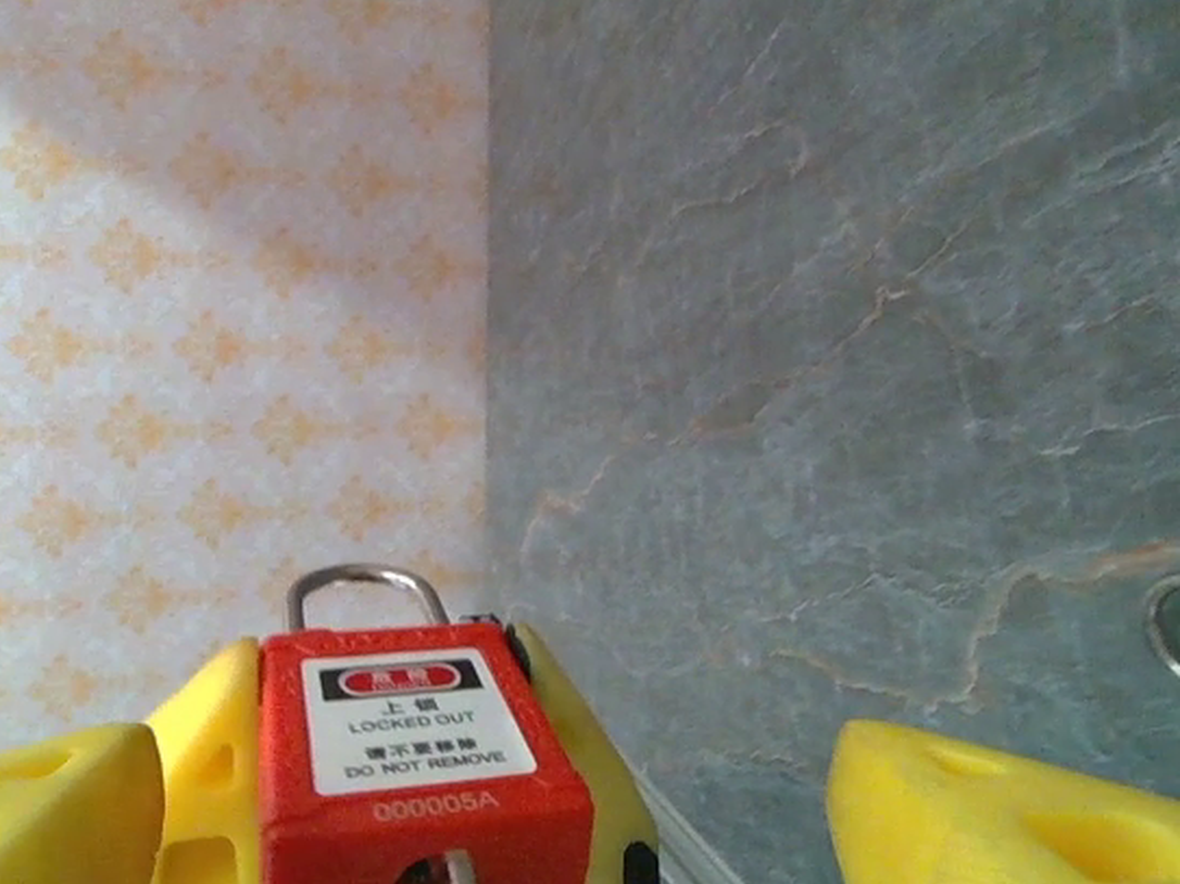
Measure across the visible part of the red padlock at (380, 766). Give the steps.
Physical size ≈ 3.7 cm
Edges: (260, 770), (569, 761)
Size in pixels = √((569 - 260)² + (770 - 761)²) = 309 px
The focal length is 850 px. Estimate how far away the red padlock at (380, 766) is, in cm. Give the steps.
Distance = focal length · physical size / size in pixels = 850 · 3.7 / 309 = 10.2 cm
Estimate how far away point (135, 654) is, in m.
0.712
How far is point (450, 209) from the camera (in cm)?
74.4
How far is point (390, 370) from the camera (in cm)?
74.7
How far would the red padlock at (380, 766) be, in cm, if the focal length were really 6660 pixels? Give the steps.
Distance = focal length · physical size / size in pixels = 6660 · 3.7 / 309 = 79.7 cm
